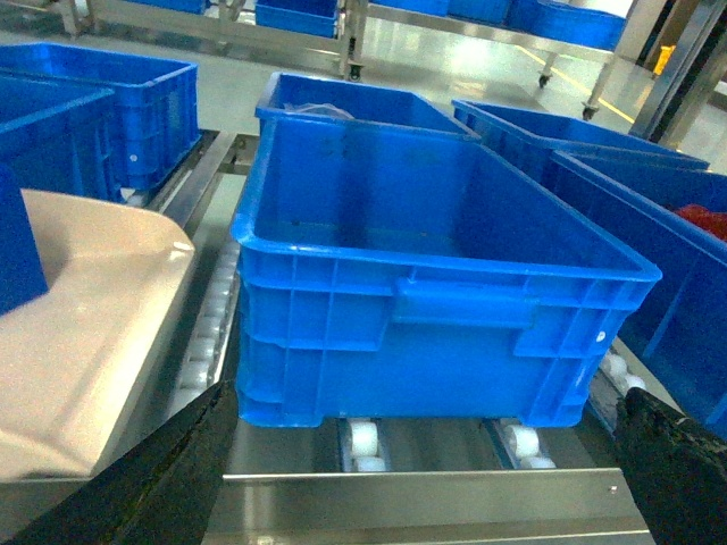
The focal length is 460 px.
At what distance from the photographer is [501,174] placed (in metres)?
0.629

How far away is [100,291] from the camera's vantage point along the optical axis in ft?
1.324

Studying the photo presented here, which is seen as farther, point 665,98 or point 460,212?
point 665,98

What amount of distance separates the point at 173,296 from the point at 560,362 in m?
0.345

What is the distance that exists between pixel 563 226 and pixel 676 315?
19.1cm

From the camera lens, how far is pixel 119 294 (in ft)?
1.328

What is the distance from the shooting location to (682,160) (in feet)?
2.806

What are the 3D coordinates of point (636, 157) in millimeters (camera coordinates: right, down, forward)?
(489, -229, 832)

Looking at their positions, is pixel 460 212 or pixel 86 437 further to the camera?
pixel 460 212

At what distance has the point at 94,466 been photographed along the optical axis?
0.274 meters

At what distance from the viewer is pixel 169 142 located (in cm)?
83.6

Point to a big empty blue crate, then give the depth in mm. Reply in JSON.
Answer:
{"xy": [431, 307], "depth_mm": 317}

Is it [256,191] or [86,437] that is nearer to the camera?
[86,437]

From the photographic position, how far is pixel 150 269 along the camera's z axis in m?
0.443

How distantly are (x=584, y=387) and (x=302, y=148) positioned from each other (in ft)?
1.638

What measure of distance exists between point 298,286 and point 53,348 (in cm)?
19.8

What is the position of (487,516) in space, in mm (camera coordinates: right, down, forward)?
(95, 190, 367)

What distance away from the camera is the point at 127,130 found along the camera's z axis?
27.56 inches
